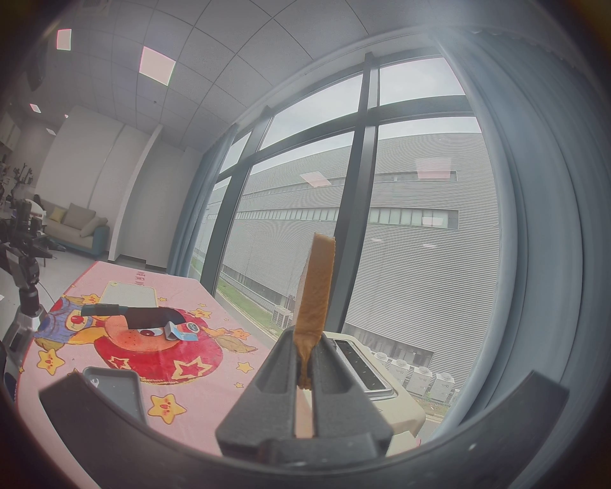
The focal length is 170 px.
1. Not the pixel distance, the real one: how far is the bread at <314, 300> from the surface at <335, 193>? Tell me briefly.
approx 93.2cm
2. how far away is the surface at <348, 201> from the surface at <310, 230>
Answer in a sentence.
It comes to 34.8cm.
3. Find the depth of the bread at <314, 300>. Answer in a sentence.
The depth is 7.4cm.
4. Compare the depth of the surface at <343, 112> and the surface at <210, 113>. Which is farther? Answer in a sentence.
The surface at <210, 113> is farther.
